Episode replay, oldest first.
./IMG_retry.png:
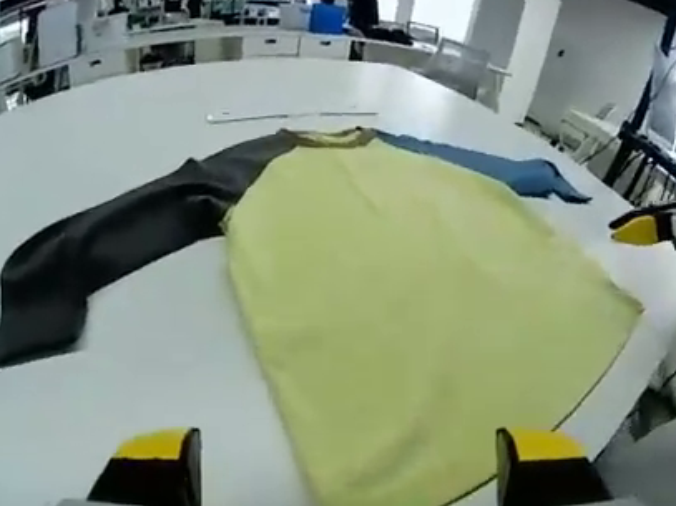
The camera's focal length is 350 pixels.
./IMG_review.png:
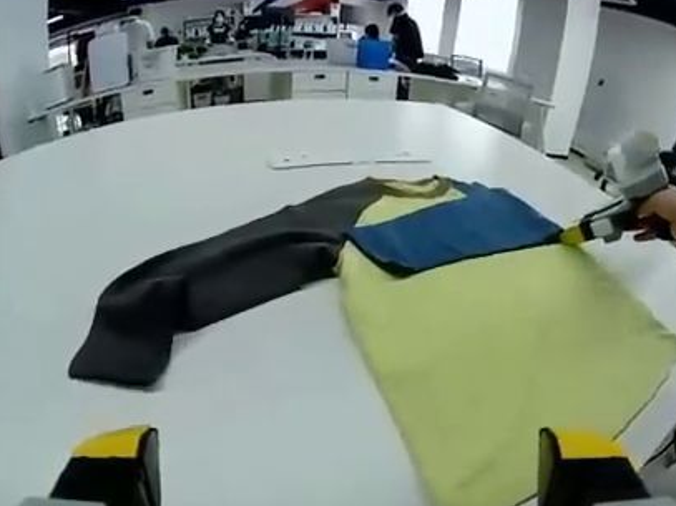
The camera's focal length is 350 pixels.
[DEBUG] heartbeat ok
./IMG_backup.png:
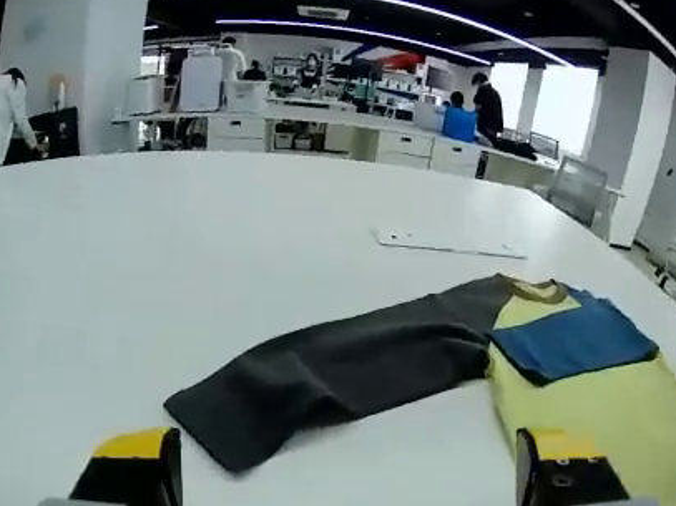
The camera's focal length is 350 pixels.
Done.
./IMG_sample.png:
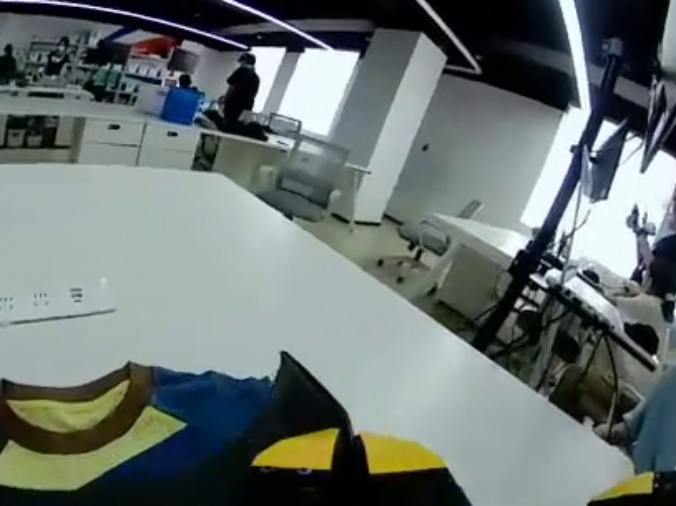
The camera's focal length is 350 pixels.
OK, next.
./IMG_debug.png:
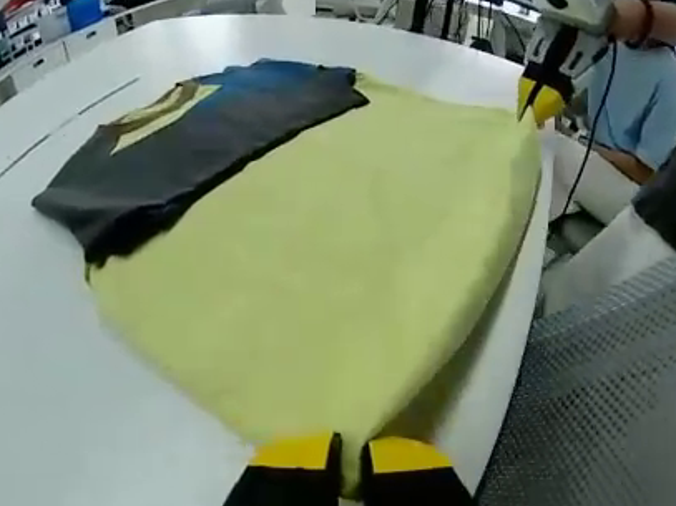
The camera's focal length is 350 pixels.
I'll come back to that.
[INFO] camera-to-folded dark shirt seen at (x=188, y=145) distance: 0.265 m
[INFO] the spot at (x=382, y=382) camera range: 0.131 m
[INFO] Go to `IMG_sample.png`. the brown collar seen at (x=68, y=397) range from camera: 0.183 m
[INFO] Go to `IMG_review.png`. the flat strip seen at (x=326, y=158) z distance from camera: 0.599 m
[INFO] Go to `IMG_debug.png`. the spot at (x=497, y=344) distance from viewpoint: 0.165 m
